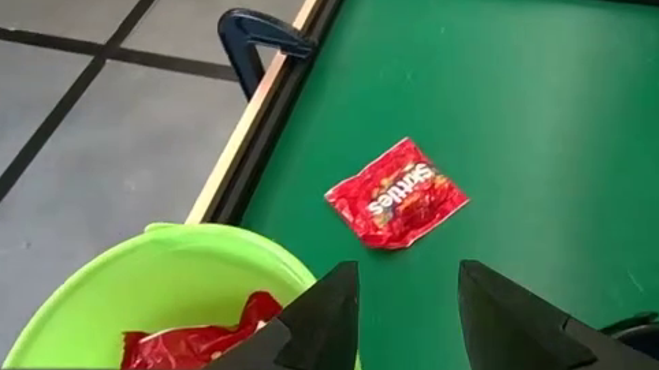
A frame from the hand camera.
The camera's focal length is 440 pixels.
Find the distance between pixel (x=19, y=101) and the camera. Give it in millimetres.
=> Approximately 1814 millimetres.
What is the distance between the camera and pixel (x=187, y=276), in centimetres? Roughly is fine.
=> About 24 centimetres.
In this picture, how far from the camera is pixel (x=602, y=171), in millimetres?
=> Maybe 316 millimetres.
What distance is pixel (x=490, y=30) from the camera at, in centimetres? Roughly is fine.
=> It's about 41 centimetres away.
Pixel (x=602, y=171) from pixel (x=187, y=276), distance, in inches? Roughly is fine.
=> ~12 inches
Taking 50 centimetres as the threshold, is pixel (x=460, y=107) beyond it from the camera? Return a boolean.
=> False
